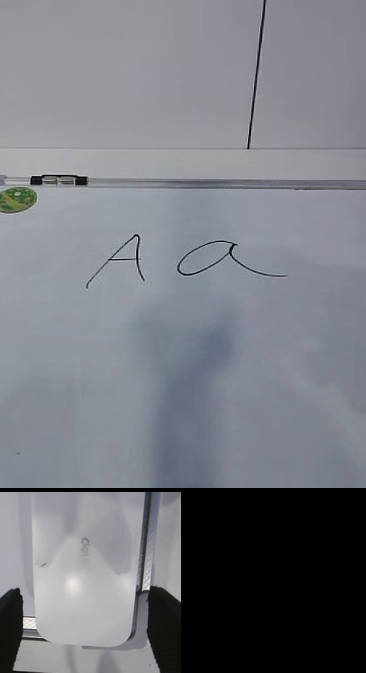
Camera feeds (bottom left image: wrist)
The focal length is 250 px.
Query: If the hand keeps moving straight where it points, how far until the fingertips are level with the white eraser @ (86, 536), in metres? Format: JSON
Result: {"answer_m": 0.032}
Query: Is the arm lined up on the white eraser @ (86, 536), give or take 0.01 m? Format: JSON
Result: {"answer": false}
